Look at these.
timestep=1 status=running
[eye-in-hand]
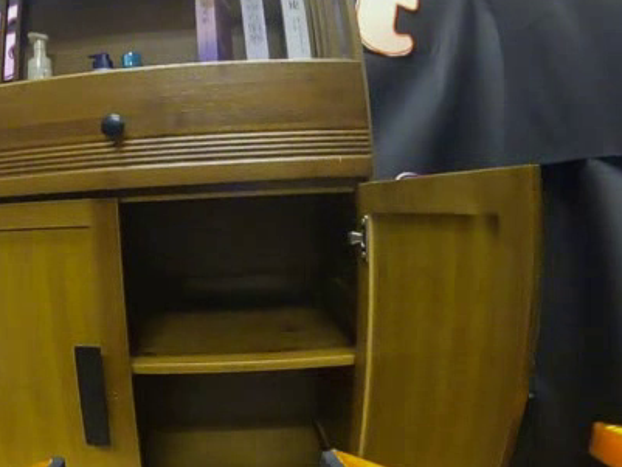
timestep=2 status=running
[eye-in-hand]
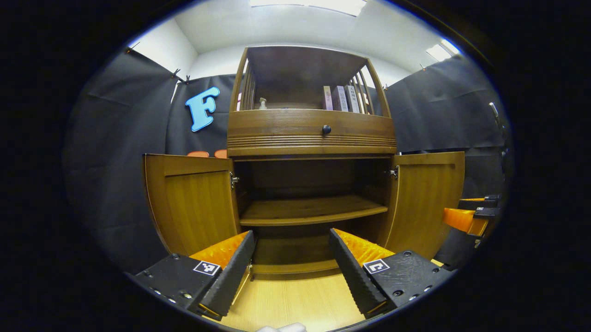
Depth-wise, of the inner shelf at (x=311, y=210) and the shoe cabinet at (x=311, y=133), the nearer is the shoe cabinet.
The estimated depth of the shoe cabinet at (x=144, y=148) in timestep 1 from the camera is 47.9 cm.
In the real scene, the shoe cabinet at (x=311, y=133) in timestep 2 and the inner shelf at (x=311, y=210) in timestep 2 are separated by 30.6 cm, point to point.
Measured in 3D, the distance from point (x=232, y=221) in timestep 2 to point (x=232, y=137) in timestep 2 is 25.2 cm.
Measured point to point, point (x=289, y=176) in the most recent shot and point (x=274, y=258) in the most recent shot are 45.4 cm apart.
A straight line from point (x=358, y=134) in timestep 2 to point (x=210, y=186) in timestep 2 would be 40.9 cm long.
